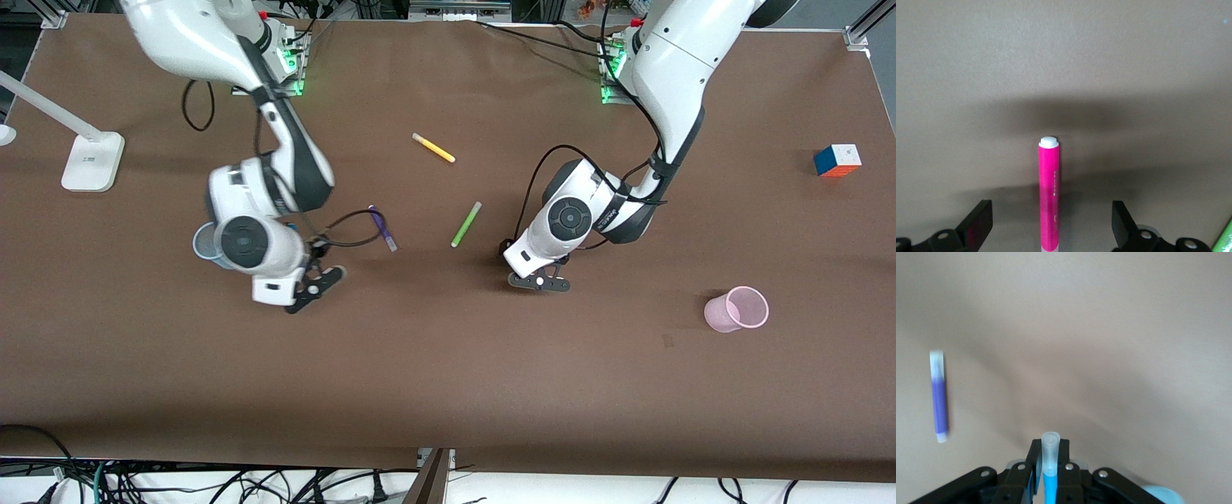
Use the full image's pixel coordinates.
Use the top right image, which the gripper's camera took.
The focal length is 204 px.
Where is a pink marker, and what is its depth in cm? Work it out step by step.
Location: (1048, 194)
Endpoints: (1039, 194), (1059, 194)
Span in pixels = 1059 − 1039 = 20 px
Physical span ≈ 1.6 cm
Depth = focal length × physical span ÷ span in pixels = 204 × 1.6 ÷ 20 = 16.3 cm
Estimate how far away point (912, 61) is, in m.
0.139
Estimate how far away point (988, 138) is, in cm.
15.4
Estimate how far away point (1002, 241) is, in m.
0.176
